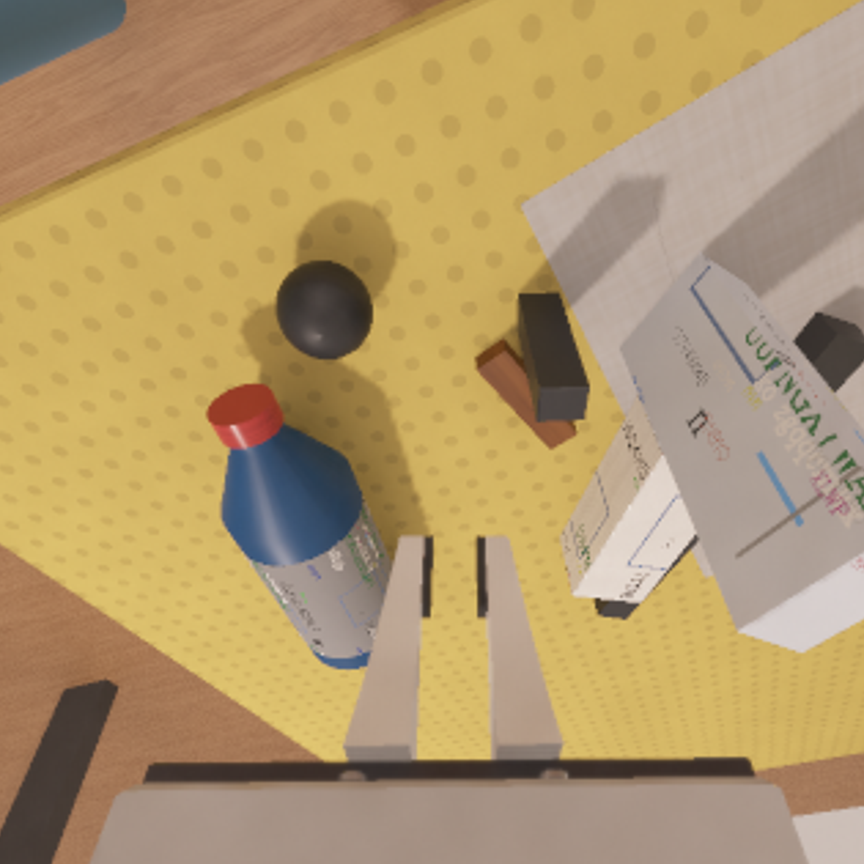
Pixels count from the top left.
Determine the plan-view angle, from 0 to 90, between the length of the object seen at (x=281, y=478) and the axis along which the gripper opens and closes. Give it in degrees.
80
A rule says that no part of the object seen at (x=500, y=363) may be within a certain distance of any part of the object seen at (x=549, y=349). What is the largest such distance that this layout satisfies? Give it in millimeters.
9
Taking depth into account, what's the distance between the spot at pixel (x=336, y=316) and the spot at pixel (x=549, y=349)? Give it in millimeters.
85
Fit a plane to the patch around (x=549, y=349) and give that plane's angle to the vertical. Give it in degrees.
0
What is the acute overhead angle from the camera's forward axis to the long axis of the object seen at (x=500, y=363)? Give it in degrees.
40
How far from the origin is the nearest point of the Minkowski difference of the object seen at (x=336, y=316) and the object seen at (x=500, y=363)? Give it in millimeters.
55
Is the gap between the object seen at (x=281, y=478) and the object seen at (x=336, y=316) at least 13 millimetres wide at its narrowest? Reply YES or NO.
YES.
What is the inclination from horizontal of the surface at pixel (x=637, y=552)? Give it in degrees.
0
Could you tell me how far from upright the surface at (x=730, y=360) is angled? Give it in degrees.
0
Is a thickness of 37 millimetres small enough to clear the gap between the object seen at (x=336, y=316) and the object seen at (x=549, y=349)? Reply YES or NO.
YES.
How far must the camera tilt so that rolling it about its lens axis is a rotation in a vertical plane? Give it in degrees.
50
